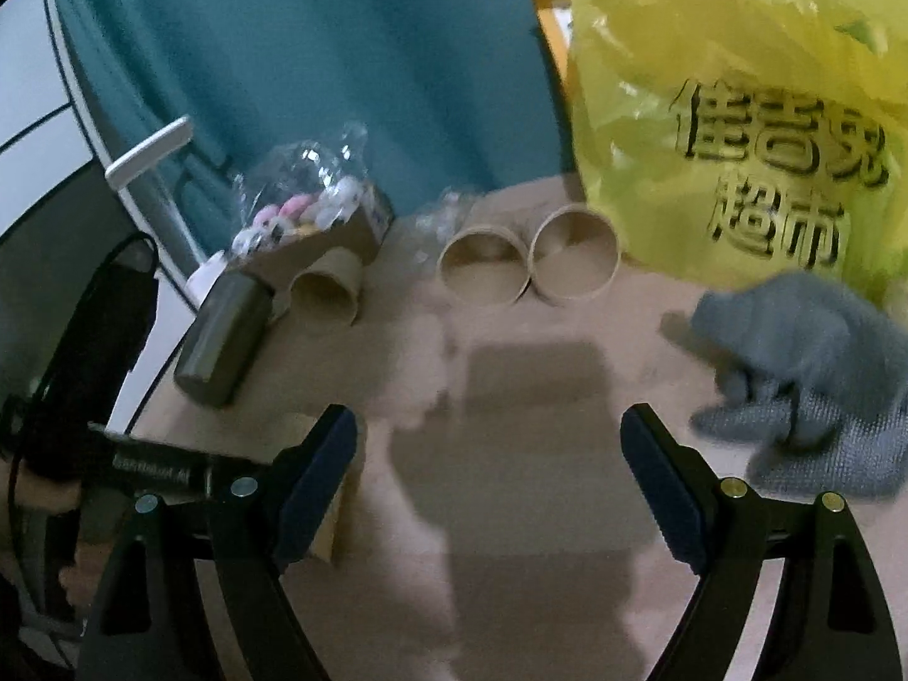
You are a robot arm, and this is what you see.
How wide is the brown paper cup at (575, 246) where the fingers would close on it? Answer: 7.2 cm wide.
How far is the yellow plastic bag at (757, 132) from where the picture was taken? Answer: 19.3 cm.
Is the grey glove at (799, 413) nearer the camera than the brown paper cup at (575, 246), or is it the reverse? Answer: Looks like the grey glove.
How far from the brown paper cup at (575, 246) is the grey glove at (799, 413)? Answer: It comes to 21.0 cm.
